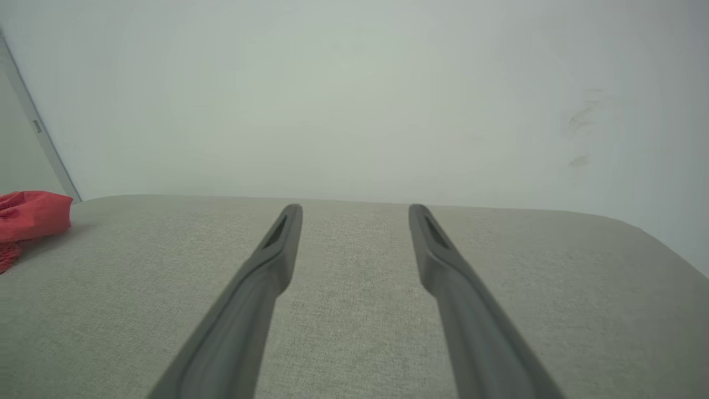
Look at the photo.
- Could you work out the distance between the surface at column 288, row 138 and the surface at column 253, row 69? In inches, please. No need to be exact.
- Roughly 7 in.
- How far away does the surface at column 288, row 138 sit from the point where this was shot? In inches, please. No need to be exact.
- Roughly 26 in.
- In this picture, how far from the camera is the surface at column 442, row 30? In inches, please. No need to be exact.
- Roughly 20 in.
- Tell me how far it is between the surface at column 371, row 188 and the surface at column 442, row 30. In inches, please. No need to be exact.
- Roughly 14 in.
